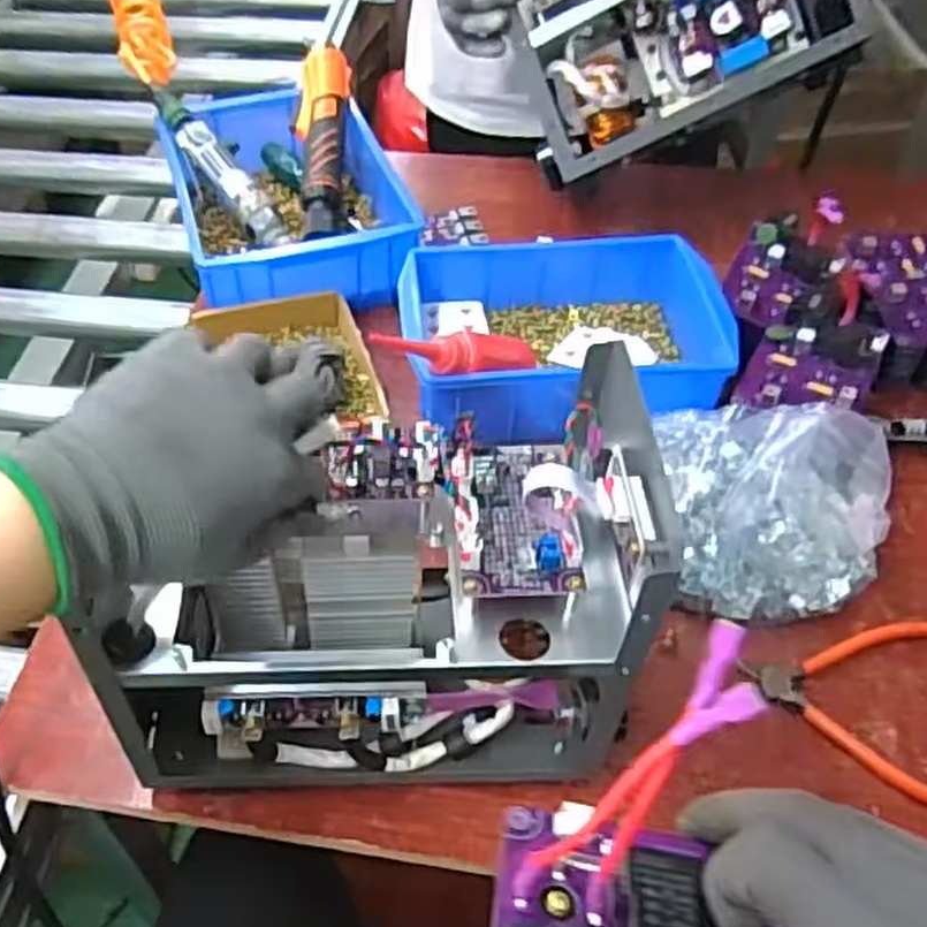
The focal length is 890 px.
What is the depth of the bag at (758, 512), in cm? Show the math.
Edges: (664, 470), (892, 470)
True span parallel to the image plane ≈ 15.4 cm
Span in pixels = 892 − 664 = 228 px
Distance from the camera = focal length × true span ÷ span in pixels = 890 × 15.4 ÷ 228 = 60.1 cm
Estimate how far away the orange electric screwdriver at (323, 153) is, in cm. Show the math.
Edges: (323, 45), (318, 238)
True span parallel to the image plane ≈ 19.5 cm
Span in pixels = √((323 − 318)² + (238 − 45)²) = 193 px
Distance from the camera = focal length × true span ÷ span in pixels = 890 × 19.5 ÷ 193 = 89.9 cm
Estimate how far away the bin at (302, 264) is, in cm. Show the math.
Edges: (176, 201), (416, 203)
True span parallel to the image plane ≈ 23.5 cm
Span in pixels = √((416 − 176)² + (203 − 201)²) = 240 px
Distance from the camera = focal length × true span ÷ span in pixels = 890 × 23.5 ÷ 240 = 87.1 cm
